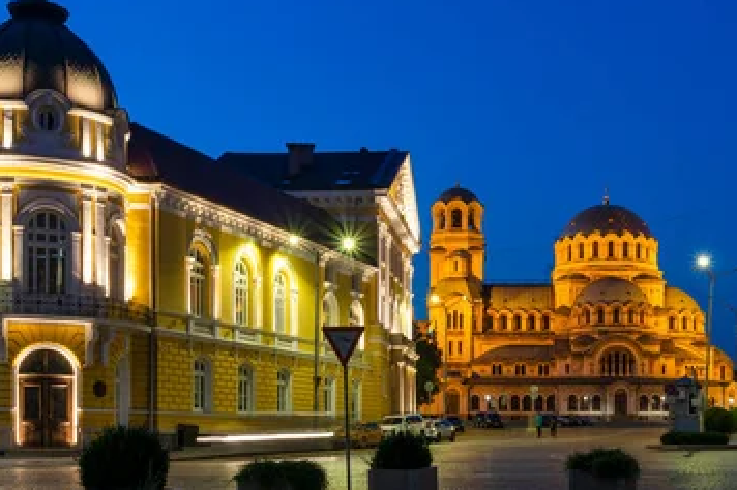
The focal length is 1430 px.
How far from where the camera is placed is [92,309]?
50.4 meters

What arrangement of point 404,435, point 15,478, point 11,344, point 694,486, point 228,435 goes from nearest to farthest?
point 404,435, point 694,486, point 15,478, point 11,344, point 228,435

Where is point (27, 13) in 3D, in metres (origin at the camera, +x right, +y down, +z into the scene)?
(-12.19, -8.32, 51.97)

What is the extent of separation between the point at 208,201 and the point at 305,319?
14.0m

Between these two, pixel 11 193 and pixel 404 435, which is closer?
pixel 404 435

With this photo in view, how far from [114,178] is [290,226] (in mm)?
20264

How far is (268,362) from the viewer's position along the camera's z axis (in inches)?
2585

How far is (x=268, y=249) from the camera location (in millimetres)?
66759

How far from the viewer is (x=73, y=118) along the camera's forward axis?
50503 mm

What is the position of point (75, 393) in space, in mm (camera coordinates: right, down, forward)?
(-10186, 5193, 50453)

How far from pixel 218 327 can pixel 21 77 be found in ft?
47.9

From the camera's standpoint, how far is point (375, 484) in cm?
1875

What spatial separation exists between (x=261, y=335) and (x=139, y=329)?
40.1 feet

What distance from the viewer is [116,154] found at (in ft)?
172

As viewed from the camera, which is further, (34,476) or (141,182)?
(141,182)

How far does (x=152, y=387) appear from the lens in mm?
53930

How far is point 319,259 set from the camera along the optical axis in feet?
228

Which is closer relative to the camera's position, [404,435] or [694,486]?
[404,435]

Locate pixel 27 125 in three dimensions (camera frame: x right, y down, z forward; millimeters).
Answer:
(-11613, -4104, 49518)

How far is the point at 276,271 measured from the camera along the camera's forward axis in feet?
222

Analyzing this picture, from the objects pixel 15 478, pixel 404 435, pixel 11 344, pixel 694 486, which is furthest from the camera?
pixel 11 344

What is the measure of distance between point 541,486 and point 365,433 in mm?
31799

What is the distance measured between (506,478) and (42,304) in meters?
23.2
